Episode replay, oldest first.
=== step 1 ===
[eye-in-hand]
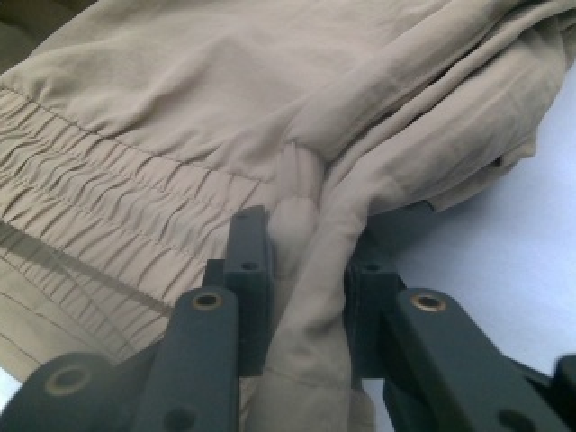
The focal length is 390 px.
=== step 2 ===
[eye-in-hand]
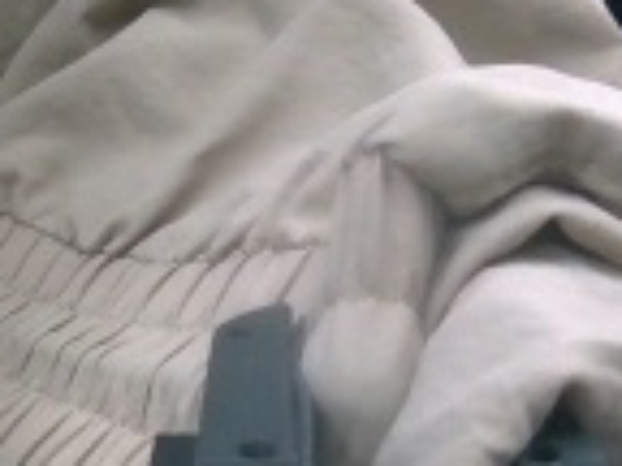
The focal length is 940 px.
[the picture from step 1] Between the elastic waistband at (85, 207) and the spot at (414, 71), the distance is 5 inches.
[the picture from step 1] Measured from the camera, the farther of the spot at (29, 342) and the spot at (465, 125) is the spot at (29, 342).
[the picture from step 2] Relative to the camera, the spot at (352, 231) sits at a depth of 4 inches.
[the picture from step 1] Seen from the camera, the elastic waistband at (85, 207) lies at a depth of 6 inches.
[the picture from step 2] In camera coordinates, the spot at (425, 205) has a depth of 4 inches.
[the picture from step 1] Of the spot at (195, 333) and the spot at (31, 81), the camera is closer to the spot at (195, 333).
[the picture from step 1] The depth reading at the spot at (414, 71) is 4 inches.
